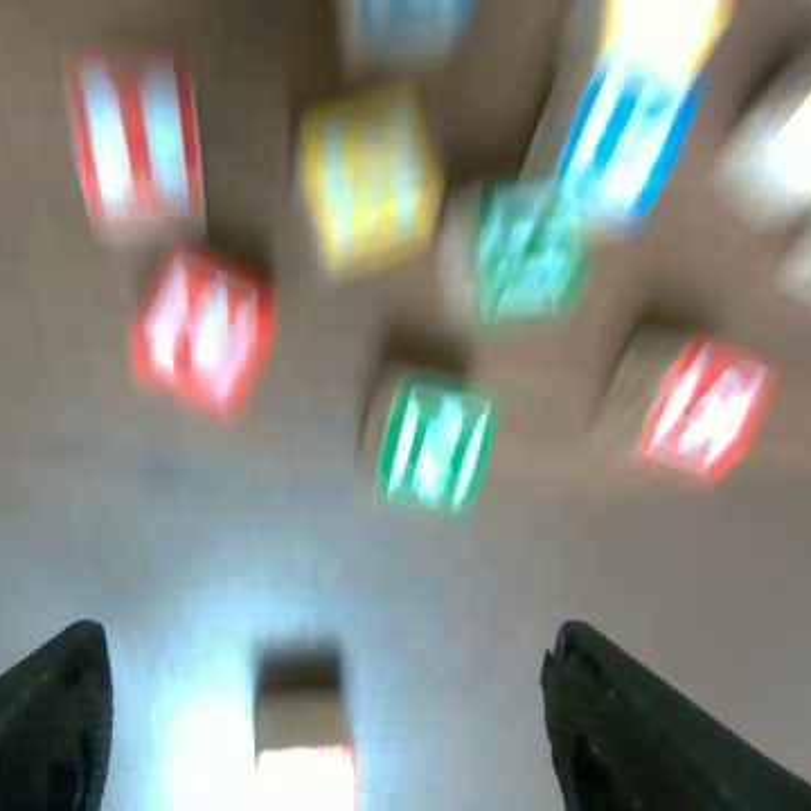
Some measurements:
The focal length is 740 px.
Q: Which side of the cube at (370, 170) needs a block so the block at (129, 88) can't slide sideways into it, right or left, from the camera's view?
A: Left.
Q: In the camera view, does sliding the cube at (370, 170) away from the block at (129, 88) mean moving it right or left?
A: Right.
